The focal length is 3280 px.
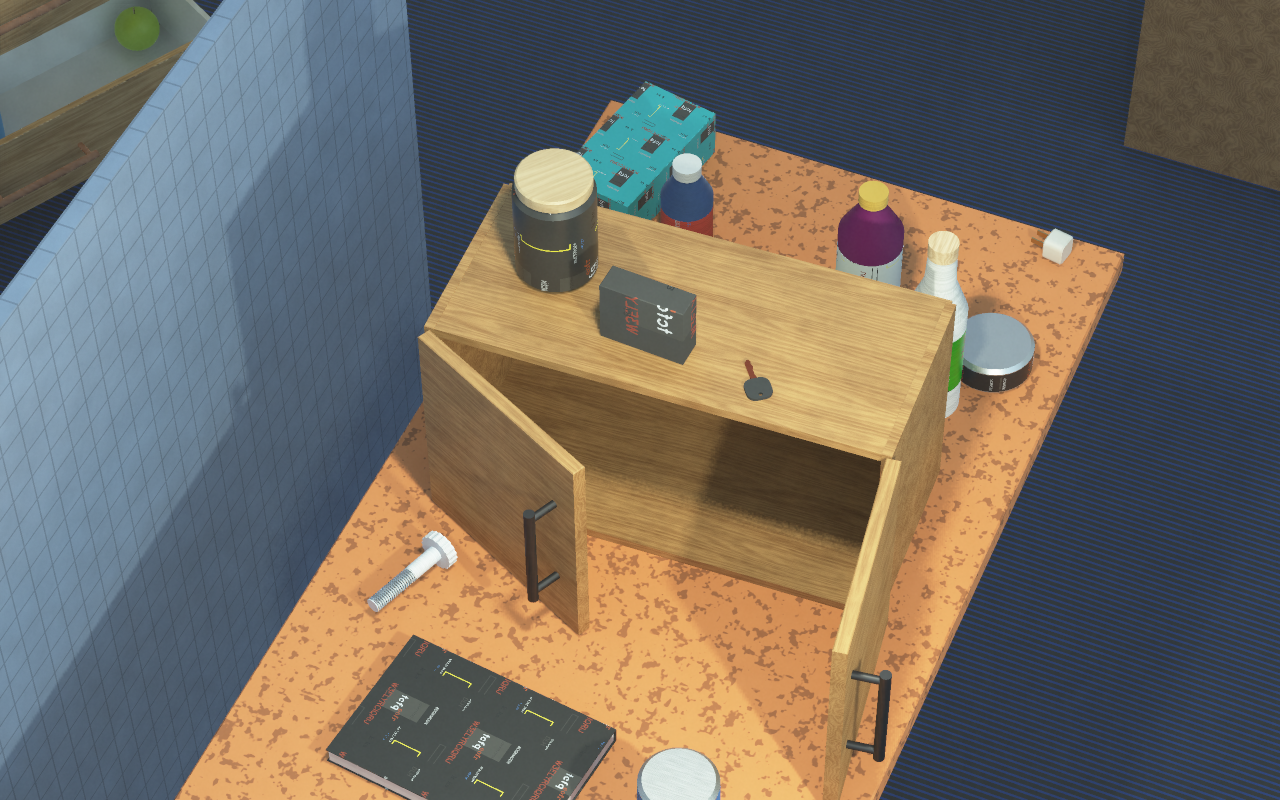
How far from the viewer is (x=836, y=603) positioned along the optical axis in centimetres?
315.1

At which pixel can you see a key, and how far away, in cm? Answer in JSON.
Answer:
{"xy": [756, 385], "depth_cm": 301.2}

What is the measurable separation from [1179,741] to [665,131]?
3.888ft

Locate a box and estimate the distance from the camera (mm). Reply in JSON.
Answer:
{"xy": [647, 315], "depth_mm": 3003}

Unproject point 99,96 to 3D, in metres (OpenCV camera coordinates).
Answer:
(-0.746, -0.419, 4.525)

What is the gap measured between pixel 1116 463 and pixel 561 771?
164.1cm

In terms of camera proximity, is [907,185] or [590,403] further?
[907,185]

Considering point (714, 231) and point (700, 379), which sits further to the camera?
point (714, 231)

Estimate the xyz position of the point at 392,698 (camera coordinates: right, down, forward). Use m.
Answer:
(-0.231, 0.279, 3.068)

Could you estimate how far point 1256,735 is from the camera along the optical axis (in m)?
4.173

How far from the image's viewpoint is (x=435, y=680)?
308.1 centimetres

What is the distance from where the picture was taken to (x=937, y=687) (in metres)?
4.224

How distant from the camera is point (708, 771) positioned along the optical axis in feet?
9.522

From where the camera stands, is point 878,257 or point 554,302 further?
point 878,257

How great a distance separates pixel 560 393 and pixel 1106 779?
1155mm

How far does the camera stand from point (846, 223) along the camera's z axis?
3.294m

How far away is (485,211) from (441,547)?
1673 mm

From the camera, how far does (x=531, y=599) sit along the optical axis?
308.5cm

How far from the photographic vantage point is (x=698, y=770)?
9.524ft
